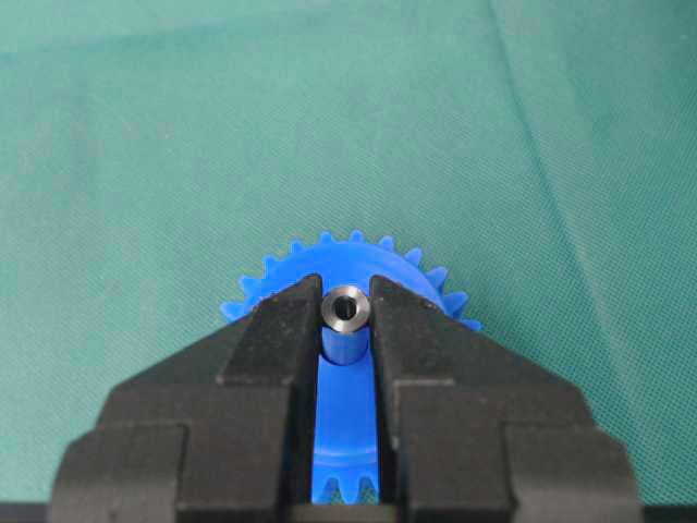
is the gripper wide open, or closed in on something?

closed in on something

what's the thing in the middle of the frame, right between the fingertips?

small metal cylinder with a hole

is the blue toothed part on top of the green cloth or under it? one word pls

on

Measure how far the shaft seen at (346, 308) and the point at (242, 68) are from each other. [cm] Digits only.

16.4

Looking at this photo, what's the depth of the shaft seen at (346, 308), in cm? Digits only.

14.9

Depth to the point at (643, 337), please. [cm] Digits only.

23.0

